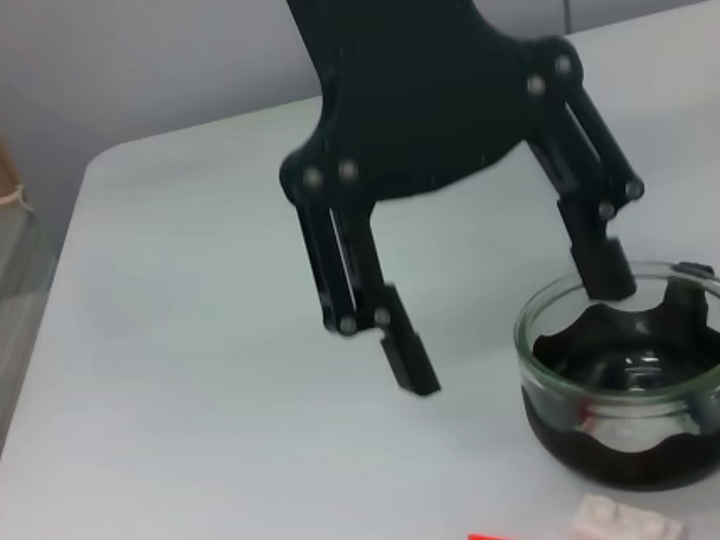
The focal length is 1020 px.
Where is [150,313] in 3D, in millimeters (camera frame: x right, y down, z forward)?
(-102, 21, 492)

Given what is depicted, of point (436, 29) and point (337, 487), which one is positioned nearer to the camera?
point (436, 29)

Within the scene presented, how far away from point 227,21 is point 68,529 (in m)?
0.38

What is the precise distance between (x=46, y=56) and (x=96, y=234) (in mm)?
156

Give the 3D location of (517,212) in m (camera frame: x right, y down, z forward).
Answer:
(0.076, -0.028, 0.496)

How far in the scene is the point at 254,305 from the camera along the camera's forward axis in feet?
1.57

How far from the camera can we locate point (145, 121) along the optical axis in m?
0.69

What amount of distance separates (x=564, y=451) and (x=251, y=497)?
0.380ft

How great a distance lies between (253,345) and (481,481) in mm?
137

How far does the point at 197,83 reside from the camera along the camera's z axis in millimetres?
676

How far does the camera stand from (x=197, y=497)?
1.248ft

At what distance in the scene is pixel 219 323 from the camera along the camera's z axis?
18.57 inches

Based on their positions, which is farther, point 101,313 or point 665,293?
point 101,313

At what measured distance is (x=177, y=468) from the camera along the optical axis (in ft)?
1.30

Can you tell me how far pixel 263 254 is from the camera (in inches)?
20.27

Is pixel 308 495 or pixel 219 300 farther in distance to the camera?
pixel 219 300

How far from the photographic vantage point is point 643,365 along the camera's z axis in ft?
1.21

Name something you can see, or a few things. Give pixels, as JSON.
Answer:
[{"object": "teacup", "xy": [638, 379]}]
